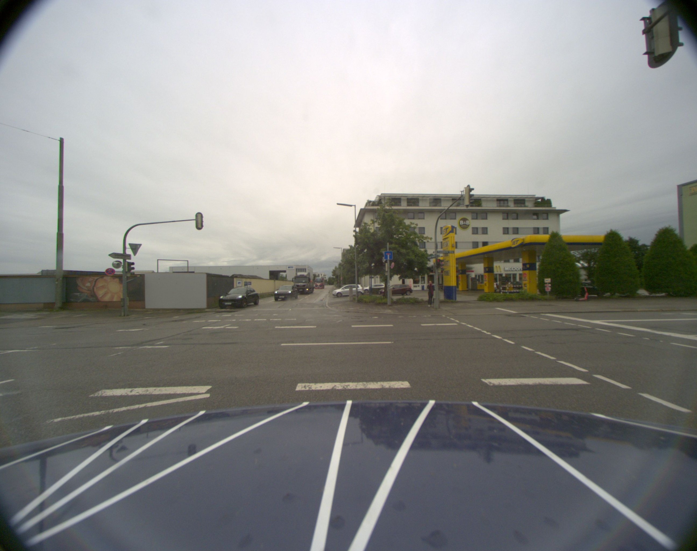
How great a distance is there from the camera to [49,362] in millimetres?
5890

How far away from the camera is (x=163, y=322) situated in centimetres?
1293

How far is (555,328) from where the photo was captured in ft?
30.8

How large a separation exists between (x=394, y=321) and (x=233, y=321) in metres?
8.15

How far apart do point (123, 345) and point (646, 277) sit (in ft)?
116

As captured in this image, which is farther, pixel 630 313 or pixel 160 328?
pixel 630 313

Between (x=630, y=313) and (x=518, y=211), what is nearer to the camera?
(x=630, y=313)

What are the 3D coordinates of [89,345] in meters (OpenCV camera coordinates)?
(-8.18, 2.11, 7.69)

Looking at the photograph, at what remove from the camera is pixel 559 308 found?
15051mm

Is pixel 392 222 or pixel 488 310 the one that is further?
pixel 392 222

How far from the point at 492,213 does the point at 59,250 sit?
183ft

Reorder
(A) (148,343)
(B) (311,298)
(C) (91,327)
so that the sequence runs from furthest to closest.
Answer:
(B) (311,298) > (C) (91,327) > (A) (148,343)

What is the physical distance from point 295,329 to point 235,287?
18.3 m

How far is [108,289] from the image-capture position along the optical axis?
16433 mm

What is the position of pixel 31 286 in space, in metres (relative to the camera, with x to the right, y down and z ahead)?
(-20.91, 0.53, 16.10)

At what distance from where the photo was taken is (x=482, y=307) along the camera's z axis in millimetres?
15881

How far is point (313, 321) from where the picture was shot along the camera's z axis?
12.3 metres

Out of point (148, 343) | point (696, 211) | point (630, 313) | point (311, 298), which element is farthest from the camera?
point (696, 211)

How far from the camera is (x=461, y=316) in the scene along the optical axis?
43.5 feet

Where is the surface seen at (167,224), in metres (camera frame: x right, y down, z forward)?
(-10.76, -3.18, 14.45)

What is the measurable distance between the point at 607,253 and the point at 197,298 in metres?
32.8

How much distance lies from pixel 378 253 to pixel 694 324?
629 inches

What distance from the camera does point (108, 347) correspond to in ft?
24.0
